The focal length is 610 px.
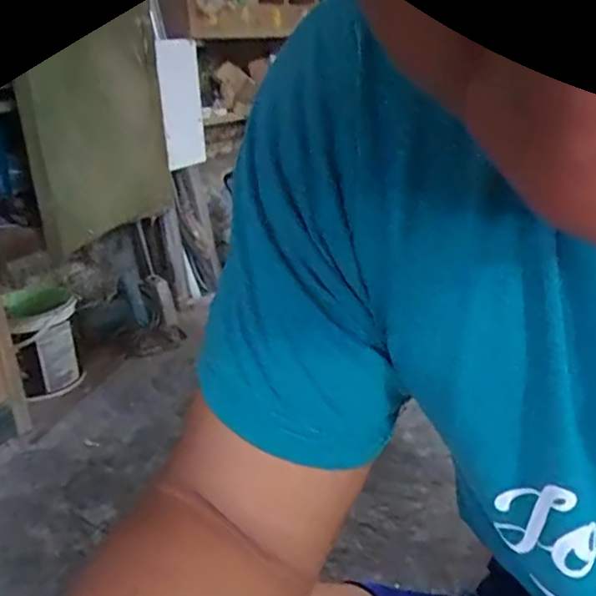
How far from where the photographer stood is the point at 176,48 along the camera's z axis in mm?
1395

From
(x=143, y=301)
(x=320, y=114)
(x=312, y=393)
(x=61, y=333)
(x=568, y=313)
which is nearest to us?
(x=568, y=313)

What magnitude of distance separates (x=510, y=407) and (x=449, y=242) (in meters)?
0.073

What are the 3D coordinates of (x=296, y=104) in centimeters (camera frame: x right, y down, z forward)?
(-0.1, -8.0, 25.1)

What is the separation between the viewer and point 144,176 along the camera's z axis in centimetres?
129.2

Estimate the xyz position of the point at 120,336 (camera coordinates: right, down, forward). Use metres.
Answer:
(-0.399, 0.087, 1.364)

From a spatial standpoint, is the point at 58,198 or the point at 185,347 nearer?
the point at 58,198

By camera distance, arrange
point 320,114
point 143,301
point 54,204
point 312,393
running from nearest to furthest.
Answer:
point 320,114 → point 312,393 → point 54,204 → point 143,301

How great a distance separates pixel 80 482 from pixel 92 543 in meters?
0.146

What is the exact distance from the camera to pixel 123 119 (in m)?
1.197

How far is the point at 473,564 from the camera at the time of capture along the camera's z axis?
816 mm

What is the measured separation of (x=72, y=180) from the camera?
40.89 inches

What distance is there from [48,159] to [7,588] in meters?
0.638

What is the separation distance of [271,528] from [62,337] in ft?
3.345

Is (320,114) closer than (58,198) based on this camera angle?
Yes

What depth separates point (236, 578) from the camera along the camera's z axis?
30.1cm

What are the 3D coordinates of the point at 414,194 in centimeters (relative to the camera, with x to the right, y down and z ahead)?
(4.4, -3.9, 23.0)

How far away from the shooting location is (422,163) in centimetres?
22.8

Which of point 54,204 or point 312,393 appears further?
point 54,204

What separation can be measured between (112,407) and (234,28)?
0.940 metres

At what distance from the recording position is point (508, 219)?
225 mm

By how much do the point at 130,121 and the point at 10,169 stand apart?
0.272 meters

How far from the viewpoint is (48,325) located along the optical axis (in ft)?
3.921
